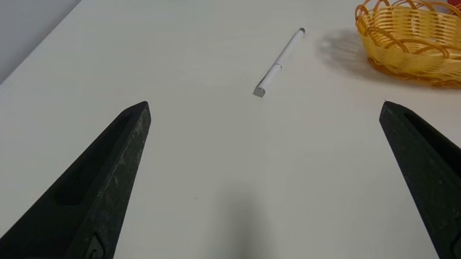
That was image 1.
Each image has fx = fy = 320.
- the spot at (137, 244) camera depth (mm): 199
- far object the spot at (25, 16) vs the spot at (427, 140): spot at (25, 16)
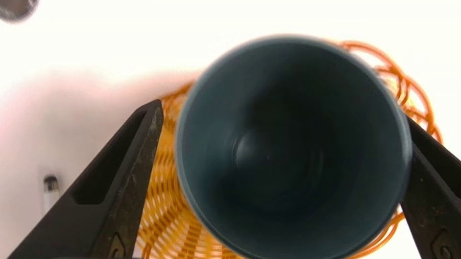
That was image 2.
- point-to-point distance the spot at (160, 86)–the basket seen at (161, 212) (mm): 91
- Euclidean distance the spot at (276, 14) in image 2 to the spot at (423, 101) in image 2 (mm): 120
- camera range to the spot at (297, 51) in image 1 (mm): 355
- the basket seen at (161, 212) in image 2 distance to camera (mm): 190
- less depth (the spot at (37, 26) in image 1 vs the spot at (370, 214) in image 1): spot at (370, 214) in image 1
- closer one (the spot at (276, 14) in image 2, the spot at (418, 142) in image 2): spot at (418, 142) in image 2
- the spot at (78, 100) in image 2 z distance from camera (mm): 233
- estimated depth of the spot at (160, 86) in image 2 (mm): 230
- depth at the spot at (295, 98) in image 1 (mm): 296
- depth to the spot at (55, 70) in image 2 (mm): 236
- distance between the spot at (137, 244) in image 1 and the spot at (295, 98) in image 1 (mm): 184
